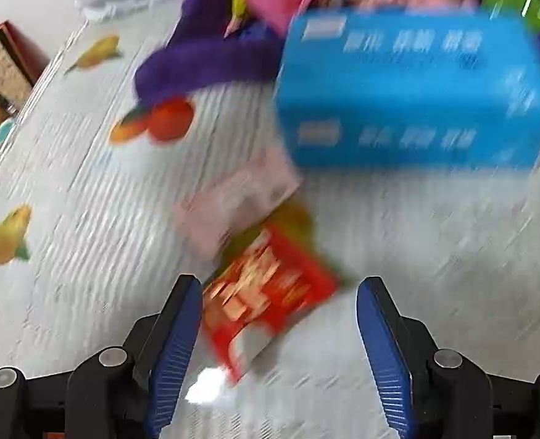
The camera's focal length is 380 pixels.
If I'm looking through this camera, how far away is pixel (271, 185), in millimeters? 211 mm
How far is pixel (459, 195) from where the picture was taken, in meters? 0.202 m
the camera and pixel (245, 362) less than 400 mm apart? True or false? True
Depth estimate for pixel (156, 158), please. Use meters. 0.280 m
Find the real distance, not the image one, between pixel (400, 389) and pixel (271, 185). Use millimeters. 150 mm
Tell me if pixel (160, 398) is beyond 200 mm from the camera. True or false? False
